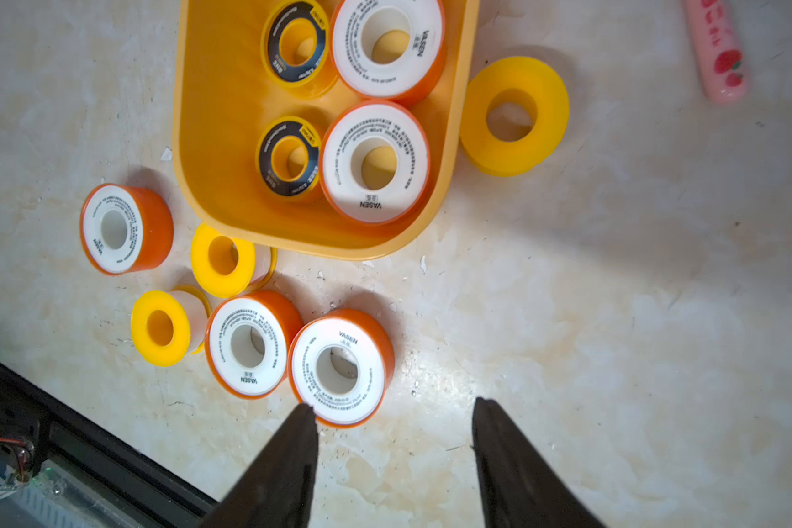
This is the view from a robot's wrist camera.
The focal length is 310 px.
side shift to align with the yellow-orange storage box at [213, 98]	Left by 12.2 cm.
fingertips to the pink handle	Right by 16.4 cm, up by 10.5 cm, forward by 12.5 cm.
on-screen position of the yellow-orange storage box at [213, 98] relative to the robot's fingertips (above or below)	Above.
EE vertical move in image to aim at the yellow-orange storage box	Up.
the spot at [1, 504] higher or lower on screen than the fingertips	Lower.
